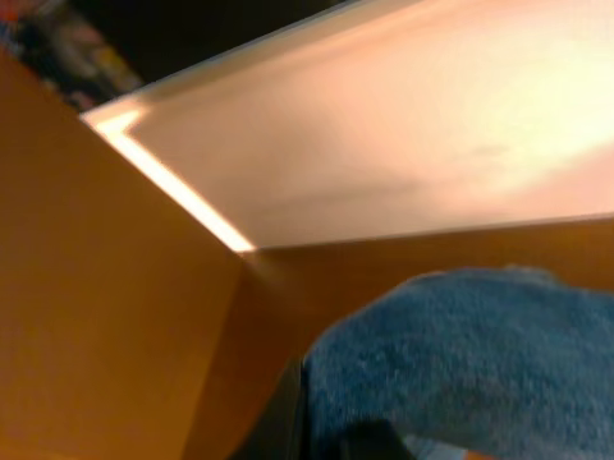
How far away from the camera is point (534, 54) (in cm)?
40.2

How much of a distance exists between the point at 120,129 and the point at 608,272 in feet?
2.414

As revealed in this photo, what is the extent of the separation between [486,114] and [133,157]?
1.764ft

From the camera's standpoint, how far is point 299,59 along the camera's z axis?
48.0 cm

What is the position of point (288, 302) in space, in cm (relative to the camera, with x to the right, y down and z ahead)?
(-3.4, 13.6, 78.3)

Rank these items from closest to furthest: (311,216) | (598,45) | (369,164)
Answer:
(598,45)
(369,164)
(311,216)

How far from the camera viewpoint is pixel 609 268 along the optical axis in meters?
0.532

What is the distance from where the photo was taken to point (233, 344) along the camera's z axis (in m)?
0.791

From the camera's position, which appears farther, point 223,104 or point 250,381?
point 250,381

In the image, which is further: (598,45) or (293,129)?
(293,129)

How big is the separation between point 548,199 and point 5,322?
72.2 cm

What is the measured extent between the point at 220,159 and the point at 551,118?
466 millimetres

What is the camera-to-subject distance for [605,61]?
0.391m

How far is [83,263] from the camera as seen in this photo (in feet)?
1.970

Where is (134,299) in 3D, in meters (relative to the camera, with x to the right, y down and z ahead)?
(-0.270, 0.110, 0.665)

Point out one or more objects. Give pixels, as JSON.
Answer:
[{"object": "denim", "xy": [530, 358]}]

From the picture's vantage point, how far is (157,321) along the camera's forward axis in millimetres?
699

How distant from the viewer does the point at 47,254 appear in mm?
560
